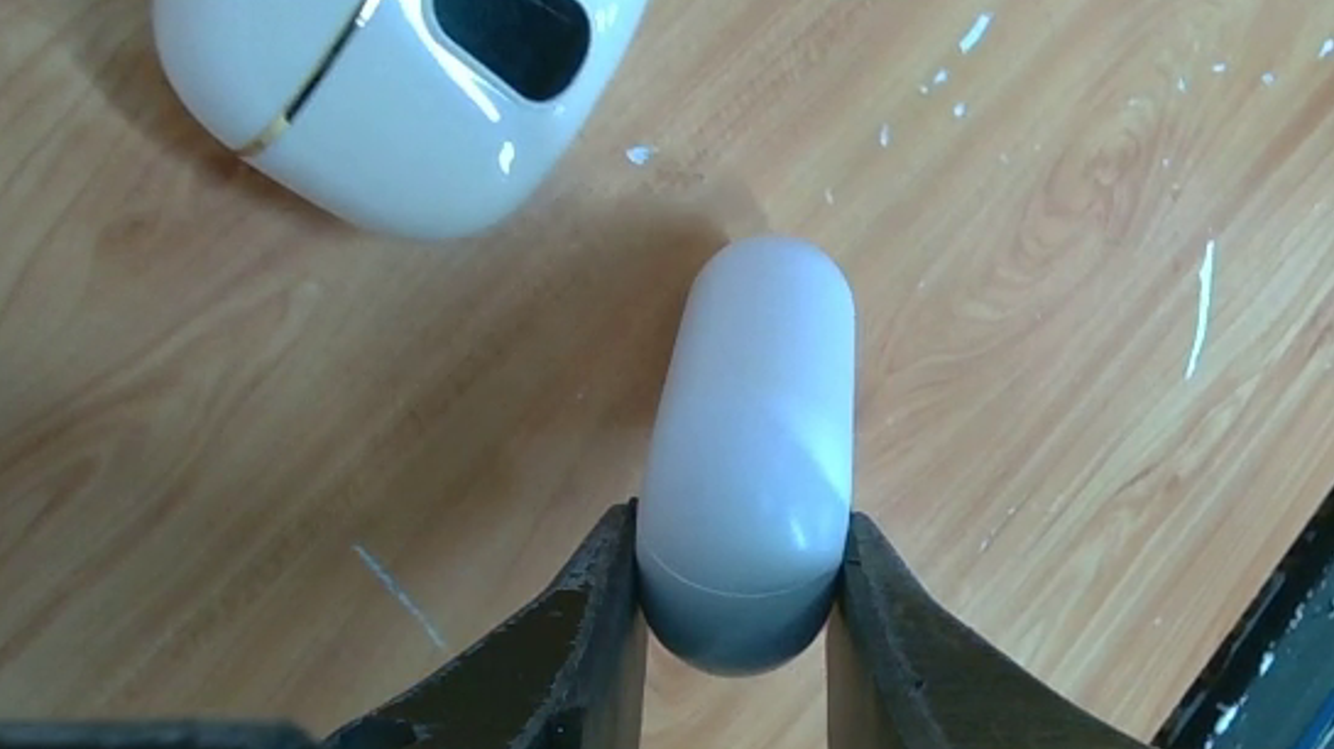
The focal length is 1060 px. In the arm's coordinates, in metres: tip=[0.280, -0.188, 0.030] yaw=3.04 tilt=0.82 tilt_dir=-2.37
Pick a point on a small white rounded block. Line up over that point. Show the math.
Small white rounded block: at (750, 461)
Spot straight below the gripper: (651, 473)
Offset right in the picture ≈ -0.014 m, after correcting for the viewing angle (in raw pixels, the point is right of the landing spot)
Offset up in the picture ≈ 0.020 m
Picture right, in the arm's axes = (cos(yaw), sin(yaw)) = (cos(3.04), sin(3.04)) = (-0.995, 0.101)
Picture up, in the arm's axes = (-sin(yaw), cos(yaw)) = (-0.101, -0.995)
Move = offset right · picture right + offset up · picture up = -0.014 · (-0.995, 0.101) + 0.020 · (-0.101, -0.995) = (0.012, -0.021) m
Target = tip + move = (0.280, -0.188) + (0.012, -0.021) = (0.292, -0.209) m
Distance to move = √(0.012² + (-0.021)²) = 0.024 m
Lined up already (within 0.02 m)? 0.024 ≥ 0.02, so no
